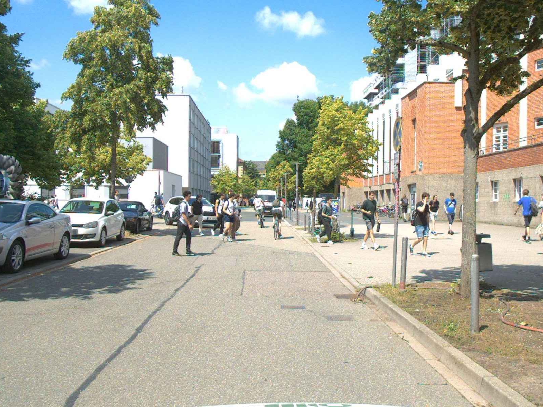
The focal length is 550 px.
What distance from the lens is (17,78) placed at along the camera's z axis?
29.5 meters

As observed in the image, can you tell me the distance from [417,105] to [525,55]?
30742mm

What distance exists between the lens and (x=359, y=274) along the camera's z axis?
39.3ft

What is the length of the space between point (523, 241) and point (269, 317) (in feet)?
50.5

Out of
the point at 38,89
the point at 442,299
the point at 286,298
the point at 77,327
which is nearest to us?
the point at 77,327

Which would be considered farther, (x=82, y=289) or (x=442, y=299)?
(x=82, y=289)

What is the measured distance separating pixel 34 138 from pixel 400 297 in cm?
2497

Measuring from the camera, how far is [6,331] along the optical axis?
6.46 metres

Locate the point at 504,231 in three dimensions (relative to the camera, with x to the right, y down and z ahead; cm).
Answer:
(1070, 123, 2498)

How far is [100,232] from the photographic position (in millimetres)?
16644

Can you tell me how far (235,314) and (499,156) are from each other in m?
28.0

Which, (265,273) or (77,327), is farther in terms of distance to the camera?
(265,273)

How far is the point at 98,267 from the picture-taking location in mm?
12890

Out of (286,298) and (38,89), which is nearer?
(286,298)

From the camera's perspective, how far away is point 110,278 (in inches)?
432

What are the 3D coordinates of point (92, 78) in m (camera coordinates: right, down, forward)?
(-6.77, -4.51, 20.82)

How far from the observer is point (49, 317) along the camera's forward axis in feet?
24.2

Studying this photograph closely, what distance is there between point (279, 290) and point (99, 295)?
3.09 m

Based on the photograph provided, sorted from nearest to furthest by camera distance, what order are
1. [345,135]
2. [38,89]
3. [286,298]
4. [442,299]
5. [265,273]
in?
[442,299] → [286,298] → [265,273] → [345,135] → [38,89]

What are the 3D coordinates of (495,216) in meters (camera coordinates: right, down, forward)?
(13.29, 0.76, 32.35)

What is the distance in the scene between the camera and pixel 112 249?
1682 cm

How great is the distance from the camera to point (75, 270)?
12.1 metres

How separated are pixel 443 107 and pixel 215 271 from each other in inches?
1122
